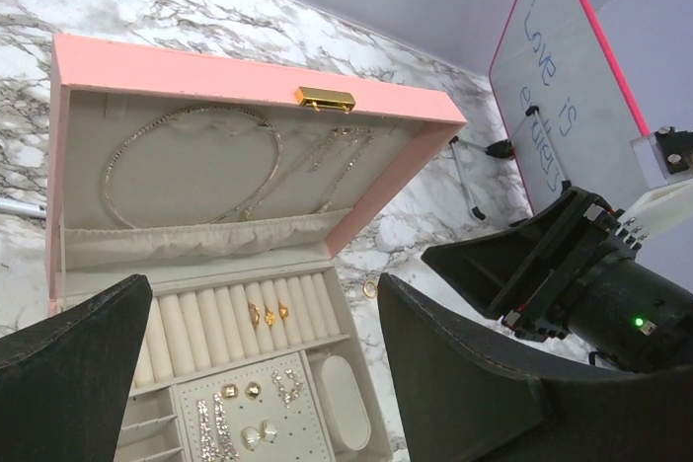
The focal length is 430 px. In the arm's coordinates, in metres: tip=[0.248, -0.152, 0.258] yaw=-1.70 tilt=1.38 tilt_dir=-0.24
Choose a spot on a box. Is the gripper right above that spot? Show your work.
Box: pixel (231, 161)
Where the gripper would land: (124, 378)
Error right in the image: about 0.009 m
Error up in the image: about 0.095 m
Image right, in the arm's axes = (cos(yaw), sin(yaw)) = (cos(-1.70), sin(-1.70)) = (-0.129, -0.992)
Image up, in the arm's axes = (-sin(yaw), cos(yaw)) = (0.992, -0.129)
Move = error right * image right + error up * image up = 0.009 * (-0.129, -0.992) + 0.095 * (0.992, -0.129) = (0.093, -0.021) m
Goal = tip + move = (0.248, -0.152) + (0.093, -0.021) = (0.341, -0.173) m
Distance to move = sqrt(0.093^2 + (-0.021)^2) = 0.095 m
Lined up (within 0.02 m)? 0.095 >= 0.02, so no
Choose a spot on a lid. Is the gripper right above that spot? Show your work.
Lid: pixel (204, 168)
Where the gripper would land: (124, 378)
Error right in the image: about -0.005 m (as if seen from straight overhead; perspective puts the point's pixel right of the landing spot)
Error up in the image: about 0.089 m
Image right, in the arm's axes = (cos(yaw), sin(yaw)) = (cos(-1.70), sin(-1.70)) = (-0.129, -0.992)
Image up, in the arm's axes = (-sin(yaw), cos(yaw)) = (0.992, -0.129)
Move = error right * image right + error up * image up = -0.005 * (-0.129, -0.992) + 0.089 * (0.992, -0.129) = (0.089, -0.007) m
Goal = tip + move = (0.248, -0.152) + (0.089, -0.007) = (0.337, -0.159) m
Distance to move = sqrt(0.089^2 + (-0.007)^2) = 0.089 m
Lined up (within 0.02 m)? 0.089 >= 0.02, so no
